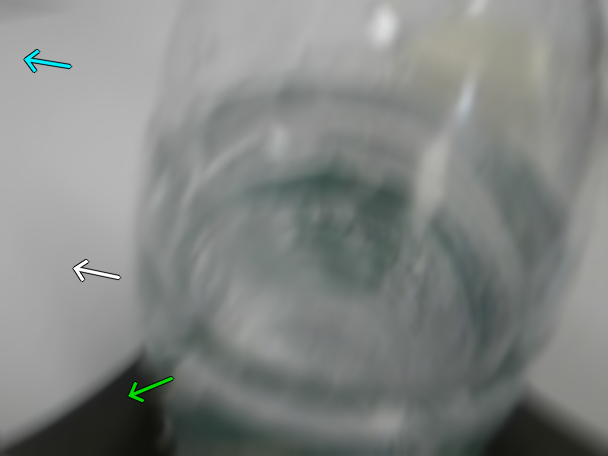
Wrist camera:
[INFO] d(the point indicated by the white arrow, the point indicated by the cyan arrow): 20 centimeters
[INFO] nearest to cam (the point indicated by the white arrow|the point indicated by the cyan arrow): the point indicated by the white arrow
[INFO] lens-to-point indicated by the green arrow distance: 8 centimeters
